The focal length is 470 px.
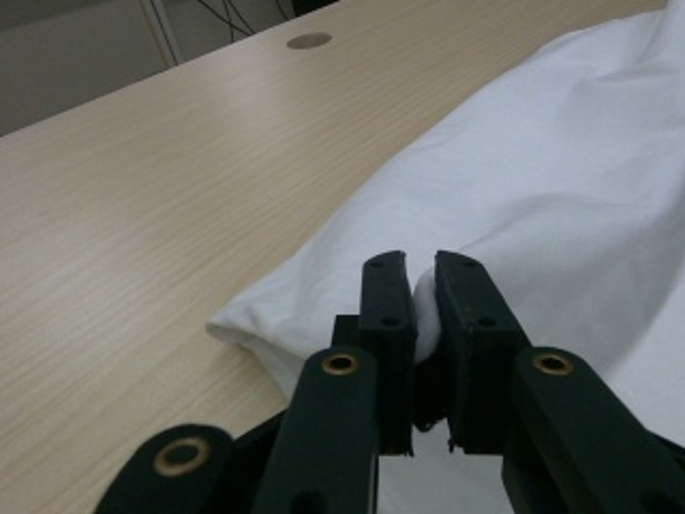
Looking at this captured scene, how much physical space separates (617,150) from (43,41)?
1.580 m

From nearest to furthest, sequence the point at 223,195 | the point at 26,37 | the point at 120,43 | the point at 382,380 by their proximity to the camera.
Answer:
1. the point at 382,380
2. the point at 223,195
3. the point at 26,37
4. the point at 120,43

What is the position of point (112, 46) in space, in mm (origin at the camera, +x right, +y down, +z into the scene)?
(-693, -639, 1460)

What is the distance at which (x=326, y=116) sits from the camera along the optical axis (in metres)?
0.362

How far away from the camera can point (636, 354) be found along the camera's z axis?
6.75 inches

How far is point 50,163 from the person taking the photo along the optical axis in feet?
1.234

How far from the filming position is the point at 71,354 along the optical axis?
8.77 inches

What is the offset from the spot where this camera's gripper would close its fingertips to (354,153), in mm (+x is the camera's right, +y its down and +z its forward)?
(-11, -78, 204)

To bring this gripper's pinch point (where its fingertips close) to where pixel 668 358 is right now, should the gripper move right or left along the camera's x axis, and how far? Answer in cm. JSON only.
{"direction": "right", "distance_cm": 10.6}

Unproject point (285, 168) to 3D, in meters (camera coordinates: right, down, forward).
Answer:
(-0.037, -0.059, 0.314)

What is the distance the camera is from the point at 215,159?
33.9 cm

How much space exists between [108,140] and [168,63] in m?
1.362

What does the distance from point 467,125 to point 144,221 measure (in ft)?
0.666

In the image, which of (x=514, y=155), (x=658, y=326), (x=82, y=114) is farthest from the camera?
(x=82, y=114)

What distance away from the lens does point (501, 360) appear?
7.5 cm

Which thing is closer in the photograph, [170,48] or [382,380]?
[382,380]

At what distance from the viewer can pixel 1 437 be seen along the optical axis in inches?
7.69

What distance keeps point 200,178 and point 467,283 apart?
268 mm

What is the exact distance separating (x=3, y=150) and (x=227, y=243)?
0.273 m

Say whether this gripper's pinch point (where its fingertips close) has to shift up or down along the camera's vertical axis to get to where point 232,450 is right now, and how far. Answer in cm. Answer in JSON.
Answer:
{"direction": "down", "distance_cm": 1.7}

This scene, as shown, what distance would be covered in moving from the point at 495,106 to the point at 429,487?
0.705 feet

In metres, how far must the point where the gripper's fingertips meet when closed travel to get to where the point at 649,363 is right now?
0.118

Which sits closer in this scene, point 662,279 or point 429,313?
point 429,313

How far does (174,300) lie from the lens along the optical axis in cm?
23.7

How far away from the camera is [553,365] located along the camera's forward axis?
0.231 feet

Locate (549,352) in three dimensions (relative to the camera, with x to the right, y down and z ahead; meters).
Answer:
(0.033, 0.015, 0.072)

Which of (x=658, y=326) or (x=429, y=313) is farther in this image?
(x=658, y=326)
